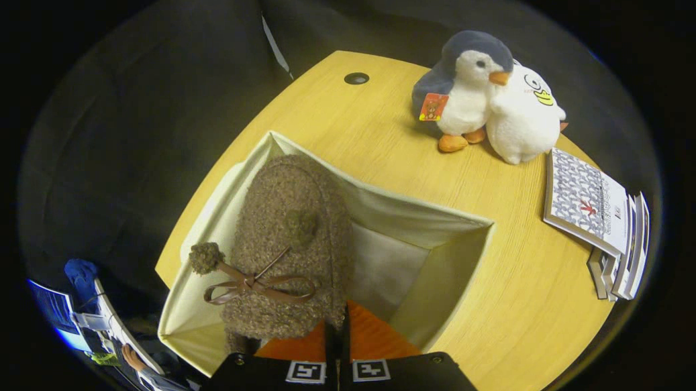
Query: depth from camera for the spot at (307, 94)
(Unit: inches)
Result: It's about 17.0 in away.
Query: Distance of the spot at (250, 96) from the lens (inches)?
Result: It's 28.8 in away.
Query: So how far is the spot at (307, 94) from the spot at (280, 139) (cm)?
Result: That's roughly 32.9 cm.
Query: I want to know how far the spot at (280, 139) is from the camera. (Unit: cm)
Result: Depth: 17.3 cm.
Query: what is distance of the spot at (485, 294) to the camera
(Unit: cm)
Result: 23.6 cm.
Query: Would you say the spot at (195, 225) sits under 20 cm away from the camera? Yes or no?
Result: No
